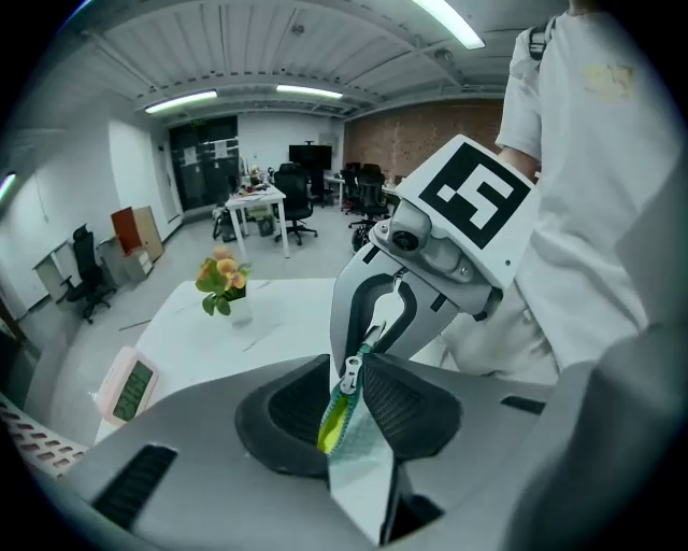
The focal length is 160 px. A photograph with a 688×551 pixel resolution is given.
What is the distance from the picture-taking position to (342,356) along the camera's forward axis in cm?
12.9

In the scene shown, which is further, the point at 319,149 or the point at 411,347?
the point at 319,149

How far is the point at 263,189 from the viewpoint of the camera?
1862 millimetres

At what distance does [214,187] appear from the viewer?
3.069m

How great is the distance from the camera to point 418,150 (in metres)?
2.434

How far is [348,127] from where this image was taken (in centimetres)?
346.1

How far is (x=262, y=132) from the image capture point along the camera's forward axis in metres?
2.919

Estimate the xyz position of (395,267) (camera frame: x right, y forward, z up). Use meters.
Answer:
(0.041, 0.131, 0.006)

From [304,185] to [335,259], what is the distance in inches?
48.03

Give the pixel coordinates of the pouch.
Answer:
(359, 453)

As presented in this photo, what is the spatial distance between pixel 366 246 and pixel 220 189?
187.62 inches

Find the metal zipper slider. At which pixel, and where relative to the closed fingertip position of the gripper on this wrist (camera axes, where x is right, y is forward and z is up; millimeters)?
(350, 375), offset (-3, 8, -27)

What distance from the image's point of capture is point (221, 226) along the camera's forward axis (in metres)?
2.187

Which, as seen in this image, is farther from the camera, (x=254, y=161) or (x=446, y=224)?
(x=254, y=161)

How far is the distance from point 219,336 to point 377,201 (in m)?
2.770

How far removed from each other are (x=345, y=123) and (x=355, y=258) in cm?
531.5

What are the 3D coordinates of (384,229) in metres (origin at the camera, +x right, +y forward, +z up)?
(0.032, 0.127, 0.036)

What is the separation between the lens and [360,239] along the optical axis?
6.875 feet

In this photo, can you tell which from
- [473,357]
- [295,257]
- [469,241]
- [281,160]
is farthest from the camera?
[281,160]
